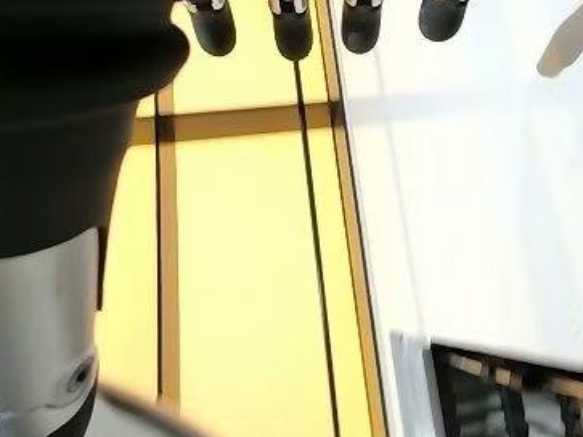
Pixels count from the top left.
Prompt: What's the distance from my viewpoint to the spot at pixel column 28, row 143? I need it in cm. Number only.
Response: 5.9

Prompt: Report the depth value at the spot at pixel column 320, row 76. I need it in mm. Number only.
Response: 817

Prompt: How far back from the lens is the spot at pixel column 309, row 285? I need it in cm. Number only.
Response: 77.3

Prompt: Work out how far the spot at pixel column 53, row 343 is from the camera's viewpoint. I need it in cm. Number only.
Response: 8.3

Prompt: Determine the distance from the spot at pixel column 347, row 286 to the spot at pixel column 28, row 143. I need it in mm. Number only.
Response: 729

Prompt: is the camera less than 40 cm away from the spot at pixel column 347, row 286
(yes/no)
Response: no

